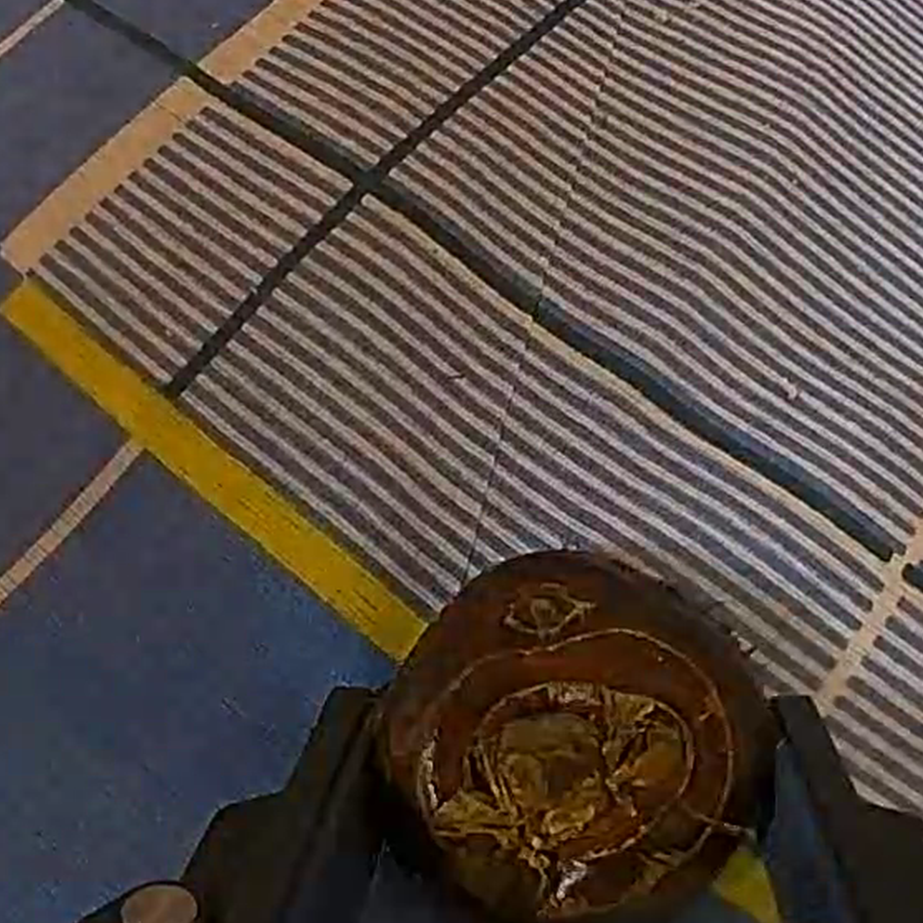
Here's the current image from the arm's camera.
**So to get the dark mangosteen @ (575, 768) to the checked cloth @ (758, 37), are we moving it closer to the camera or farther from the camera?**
Farther

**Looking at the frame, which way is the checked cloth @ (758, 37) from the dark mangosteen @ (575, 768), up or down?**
Up

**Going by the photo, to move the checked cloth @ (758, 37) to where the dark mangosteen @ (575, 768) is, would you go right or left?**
Left

